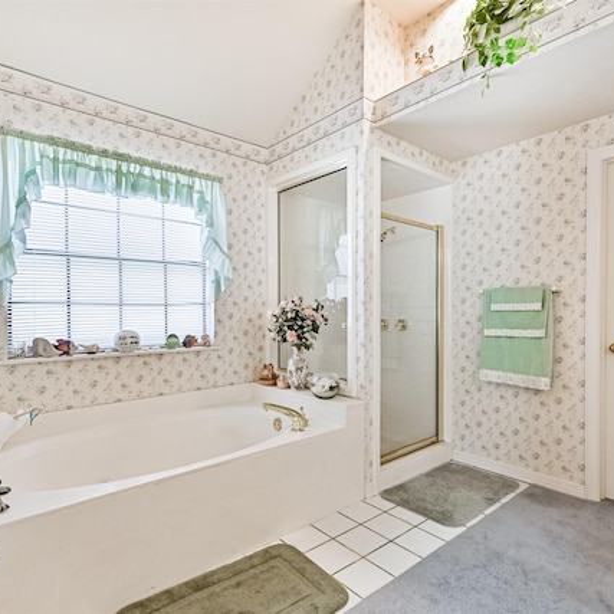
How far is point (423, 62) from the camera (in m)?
2.643
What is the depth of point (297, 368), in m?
2.865
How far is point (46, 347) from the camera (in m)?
2.283
